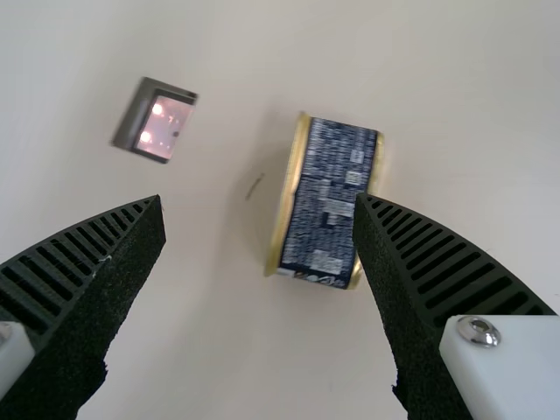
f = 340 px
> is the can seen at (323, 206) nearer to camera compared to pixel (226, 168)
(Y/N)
Y
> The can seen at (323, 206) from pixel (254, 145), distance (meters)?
0.08 meters
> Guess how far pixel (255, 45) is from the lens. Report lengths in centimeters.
28 centimeters
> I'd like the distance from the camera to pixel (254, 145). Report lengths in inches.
10 inches
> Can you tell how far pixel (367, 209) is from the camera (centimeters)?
12 centimeters
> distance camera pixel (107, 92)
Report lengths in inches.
11 inches
